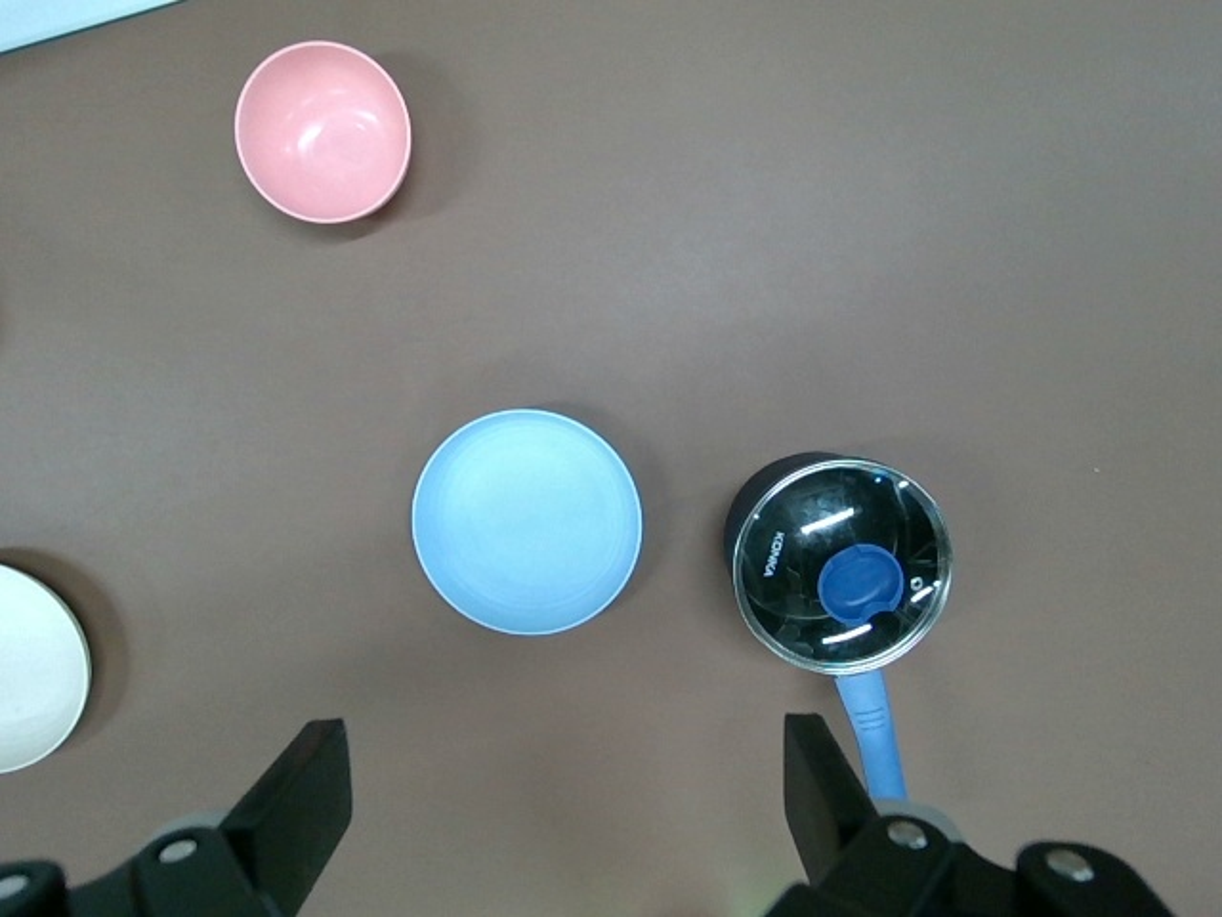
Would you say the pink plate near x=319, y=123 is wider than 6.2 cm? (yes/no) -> yes
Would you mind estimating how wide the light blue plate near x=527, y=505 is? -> 19.8 cm
